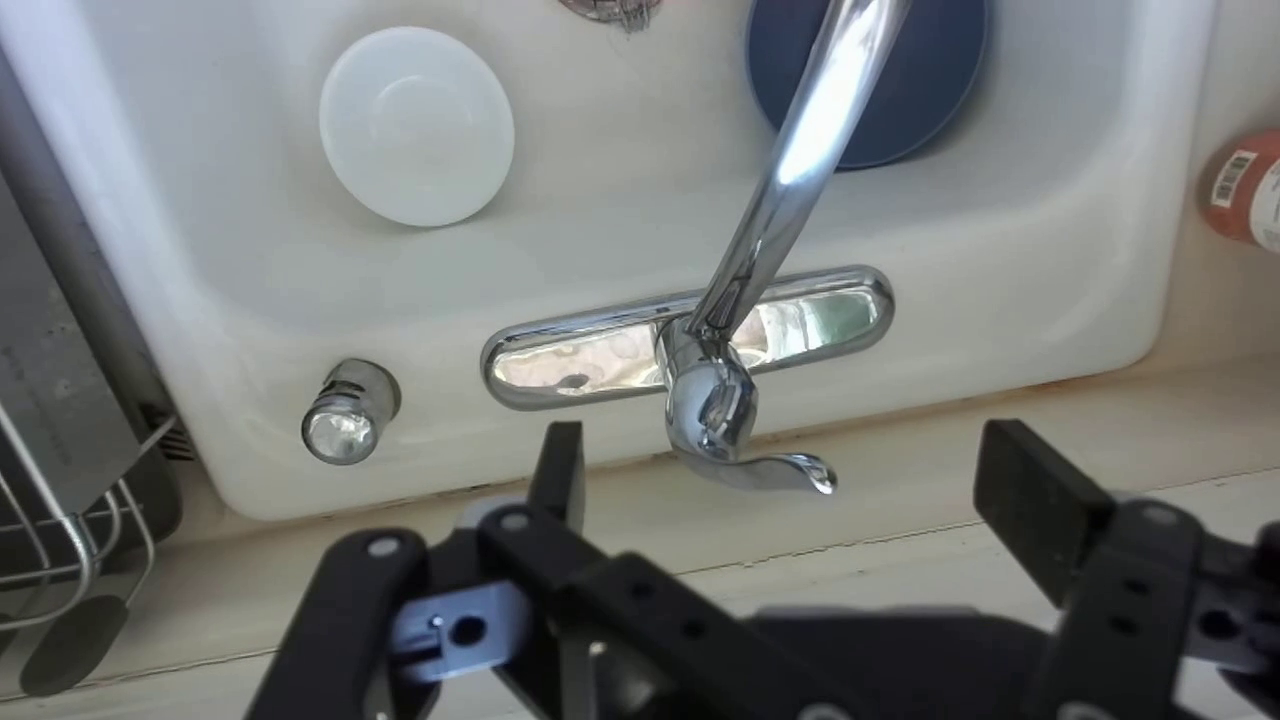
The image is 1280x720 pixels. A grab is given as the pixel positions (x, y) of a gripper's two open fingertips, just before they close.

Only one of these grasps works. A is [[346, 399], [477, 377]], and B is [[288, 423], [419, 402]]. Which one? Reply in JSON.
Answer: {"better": "B", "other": "finger_hits_object"}

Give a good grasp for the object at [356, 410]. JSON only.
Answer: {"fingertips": [[304, 380], [403, 434]]}

